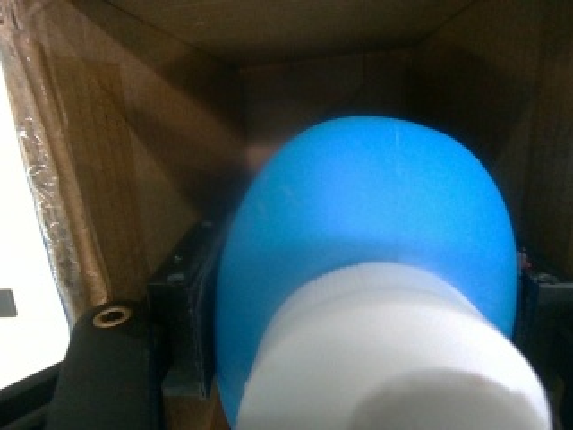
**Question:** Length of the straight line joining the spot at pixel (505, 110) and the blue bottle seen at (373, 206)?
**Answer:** Just about 57 millimeters.

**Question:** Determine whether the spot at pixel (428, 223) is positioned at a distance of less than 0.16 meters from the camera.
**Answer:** Yes.

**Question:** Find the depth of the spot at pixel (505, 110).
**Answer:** It's about 100 millimeters away.

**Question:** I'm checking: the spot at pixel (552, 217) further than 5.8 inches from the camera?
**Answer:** No.

